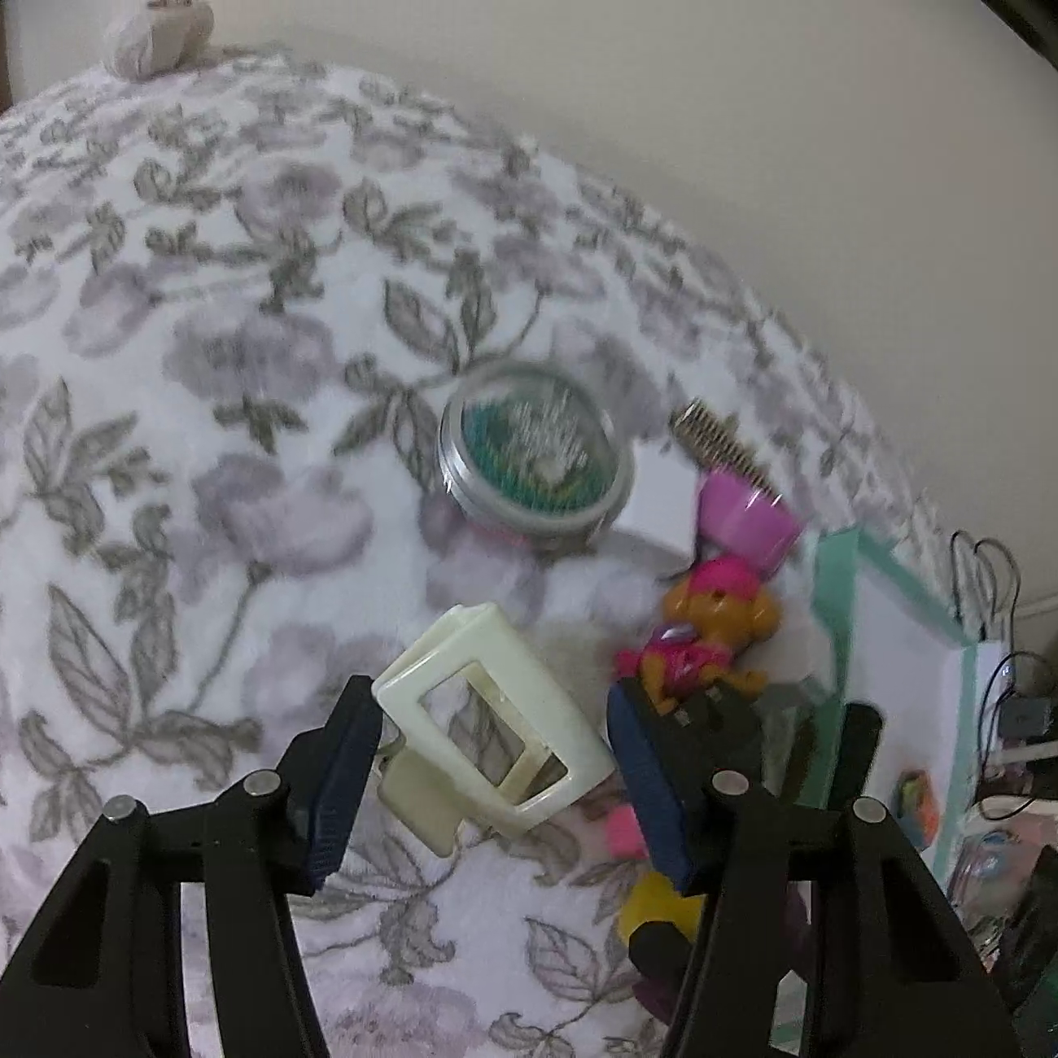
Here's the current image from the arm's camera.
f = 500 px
the round tin - width = 7.0 cm.
the floral cloth depth estimate = 16.4 cm.
lens-to-round tin distance = 16.8 cm.
